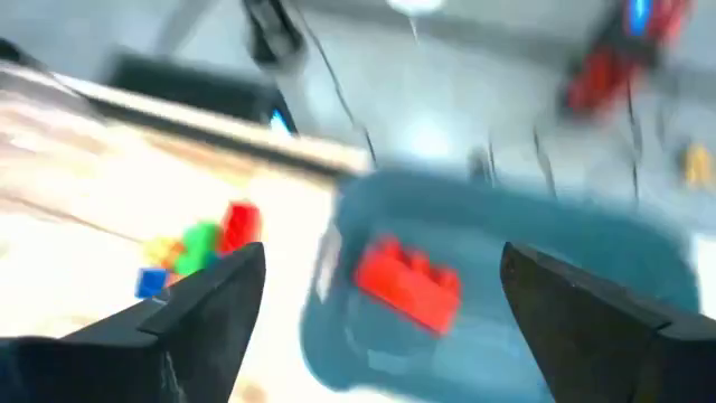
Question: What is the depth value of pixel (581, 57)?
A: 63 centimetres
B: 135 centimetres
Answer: B

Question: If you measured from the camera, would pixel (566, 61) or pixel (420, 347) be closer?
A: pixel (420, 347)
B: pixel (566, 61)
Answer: A

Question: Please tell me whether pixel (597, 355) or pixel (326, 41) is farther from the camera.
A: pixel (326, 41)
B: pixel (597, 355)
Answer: A

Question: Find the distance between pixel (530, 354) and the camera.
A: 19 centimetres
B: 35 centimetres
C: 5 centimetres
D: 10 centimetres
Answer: B

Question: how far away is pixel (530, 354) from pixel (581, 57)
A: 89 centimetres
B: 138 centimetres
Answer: B

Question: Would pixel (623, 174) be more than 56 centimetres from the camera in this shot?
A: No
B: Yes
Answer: B

